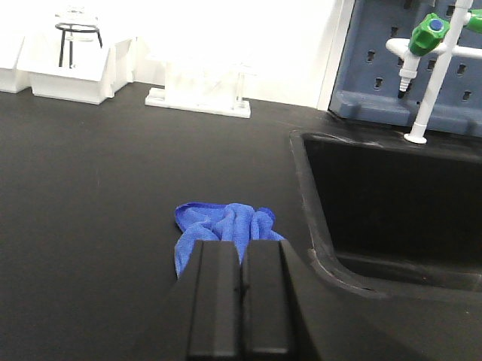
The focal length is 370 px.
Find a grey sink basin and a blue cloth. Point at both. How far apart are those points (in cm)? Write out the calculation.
Grey sink basin: at (394, 204), depth ≈ 80.3 cm
Blue cloth: at (235, 222), depth ≈ 37.0 cm
Gap across the image ≈ 33.2 cm
Depth gap = 80.3 - 37.0 = 43.3 cm
Total distance = sqrt(gap across the image^2 + depth gap^2) = sqrt(33.2^2 + 43.3^2) = 54.6 cm
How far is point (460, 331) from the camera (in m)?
0.34
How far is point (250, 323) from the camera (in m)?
0.08
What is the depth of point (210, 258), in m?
0.10
